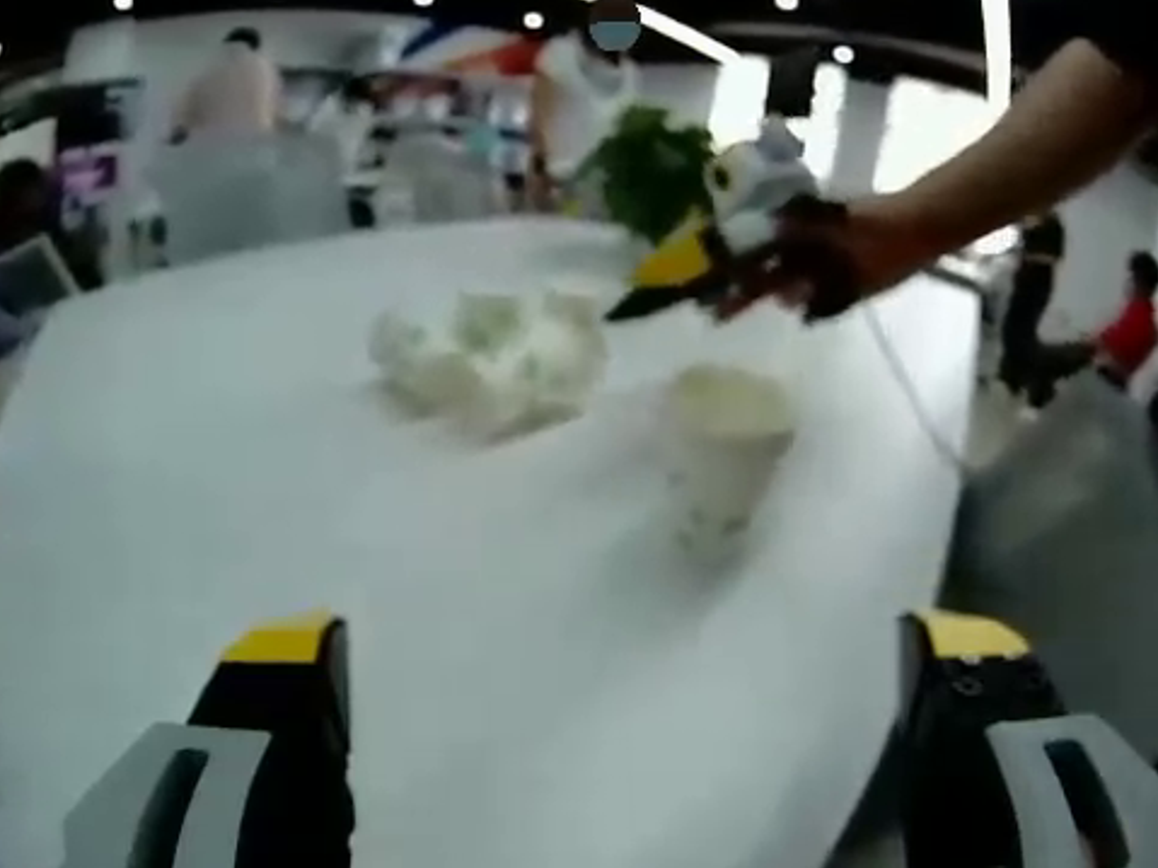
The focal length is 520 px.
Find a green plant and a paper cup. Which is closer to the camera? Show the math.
Green plant: pixel (646, 165), depth ~ 79.2 cm
Paper cup: pixel (728, 414), depth ~ 23.4 cm
Compare the depths: 23.4 < 79.2
Answer: paper cup
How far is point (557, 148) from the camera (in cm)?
149.0
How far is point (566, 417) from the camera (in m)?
0.405
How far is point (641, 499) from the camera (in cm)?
32.4
